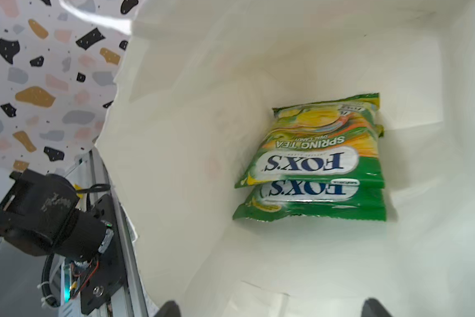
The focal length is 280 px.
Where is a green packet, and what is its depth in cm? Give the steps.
Position in the image: (278, 199)
Opposite edges: (245, 200), (383, 200)
Apparent span = 383 - 245 = 138 px
Real span ≈ 12.6 cm
Depth = focal length × real span / apparent span = 280 × 12.6 / 138 = 25.6 cm
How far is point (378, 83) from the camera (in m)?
0.328
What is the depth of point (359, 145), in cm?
25.6
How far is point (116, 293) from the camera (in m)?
0.385
